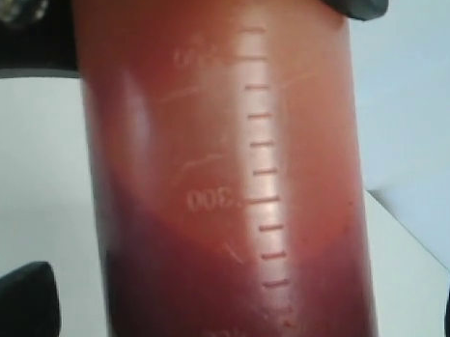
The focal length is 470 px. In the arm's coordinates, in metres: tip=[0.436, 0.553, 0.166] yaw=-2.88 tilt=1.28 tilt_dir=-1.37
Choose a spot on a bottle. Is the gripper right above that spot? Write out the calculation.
Bottle: pixel (231, 215)
Spot straight below the gripper: below the picture
Error right in the picture: about -0.015 m
Error up in the picture: about -0.017 m, after correcting for the viewing angle (in raw pixels, the point is above the landing spot)
Picture right, in the arm's axes = (cos(yaw), sin(yaw)) = (cos(-2.88), sin(-2.88)) = (-0.966, -0.259)
Picture up, in the arm's axes = (-sin(yaw), cos(yaw)) = (0.259, -0.966)
Move = error right * picture right + error up * picture up = -0.015 * (-0.966, -0.259) + (-0.017) * (0.259, -0.966) = (0.010, 0.020) m
New position = tip + move = (0.436, 0.553) + (0.010, 0.020) = (0.446, 0.573) m
Length of the move = sqrt(0.010^2 + 0.020^2) = 0.022 m
Lined up (within 0.02 m)? 0.022 >= 0.02, so no
